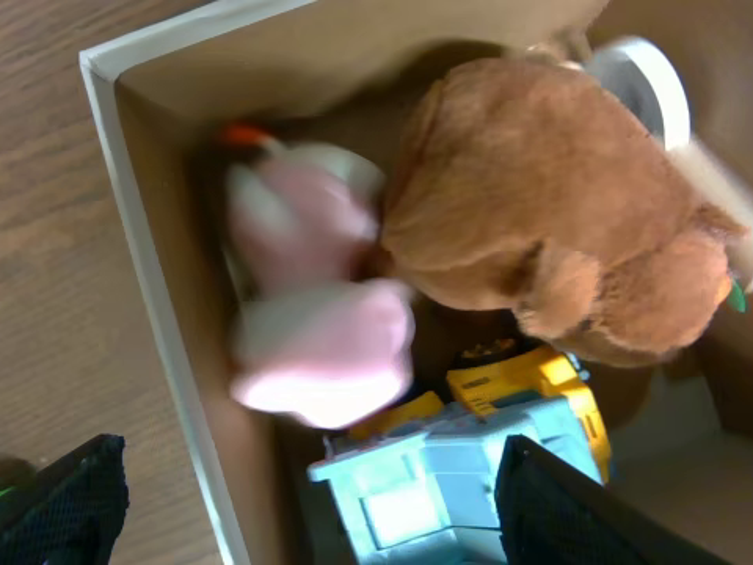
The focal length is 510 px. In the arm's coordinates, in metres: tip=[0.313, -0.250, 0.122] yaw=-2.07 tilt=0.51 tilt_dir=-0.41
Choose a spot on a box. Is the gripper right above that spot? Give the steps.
Box: pixel (248, 57)
Where the gripper would land: (310, 400)
Error right in the picture ≈ -0.020 m
Error up in the picture ≈ 0.106 m
Picture right, in the arm's axes = (cos(yaw), sin(yaw)) = (cos(-2.07), sin(-2.07)) = (-0.479, -0.878)
Picture up, in the arm's axes = (-sin(yaw), cos(yaw)) = (0.878, -0.479)
Move = error right * picture right + error up * picture up = -0.020 * (-0.479, -0.878) + 0.106 * (0.878, -0.479) = (0.103, -0.033) m
Target = tip + move = (0.313, -0.250) + (0.103, -0.033) = (0.416, -0.283) m
Distance to move = sqrt(0.103^2 + (-0.033)^2) = 0.108 m
Lined up (within 0.02 m)? 0.108 >= 0.02, so no
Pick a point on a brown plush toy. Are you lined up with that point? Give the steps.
Brown plush toy: pixel (548, 222)
Where the gripper would land: (310, 400)
Error right in the picture ≈ 0.064 m
Error up in the picture ≈ 0.053 m
Picture right, in the arm's axes = (cos(yaw), sin(yaw)) = (cos(-2.07), sin(-2.07)) = (-0.479, -0.878)
Picture up, in the arm's axes = (-sin(yaw), cos(yaw)) = (0.878, -0.479)
Move = error right * picture right + error up * picture up = 0.064 * (-0.479, -0.878) + 0.053 * (0.878, -0.479) = (0.016, -0.082) m
Target = tip + move = (0.313, -0.250) + (0.016, -0.082) = (0.329, -0.332) m
Distance to move = sqrt(0.016^2 + (-0.082)^2) = 0.084 m
Lined up (within 0.02 m)? 0.084 >= 0.02, so no
